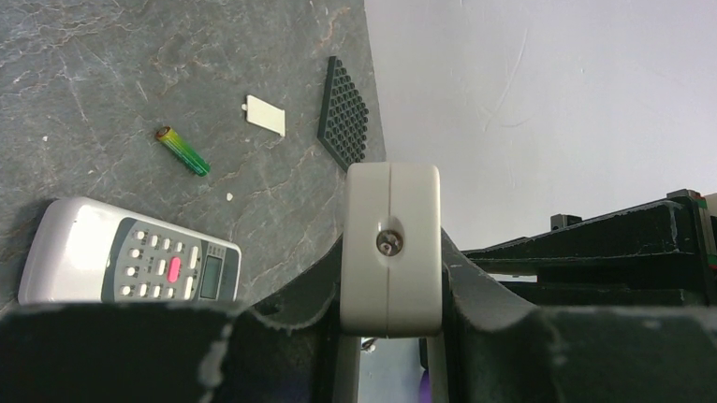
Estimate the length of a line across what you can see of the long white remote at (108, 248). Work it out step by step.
Physical size ~ 12.8 cm
Edges: (30, 250), (239, 247)
Size in pixels = sqrt((239 - 30)**2 + (250 - 247)**2) = 209 px
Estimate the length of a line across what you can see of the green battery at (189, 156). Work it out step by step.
Physical size ~ 4.2 cm
Edges: (159, 129), (207, 172)
Size in pixels = sqrt((207 - 159)**2 + (172 - 129)**2) = 64 px
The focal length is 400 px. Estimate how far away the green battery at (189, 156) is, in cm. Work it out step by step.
Depth = focal length * physical size / size in pixels = 400 * 4.2 / 64 = 26.2 cm
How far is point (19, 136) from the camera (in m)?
0.18
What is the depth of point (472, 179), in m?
0.81
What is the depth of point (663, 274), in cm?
16.4
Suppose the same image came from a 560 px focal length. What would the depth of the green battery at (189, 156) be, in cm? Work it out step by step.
Depth = focal length * physical size / size in pixels = 560 * 4.2 / 64 = 36.8 cm
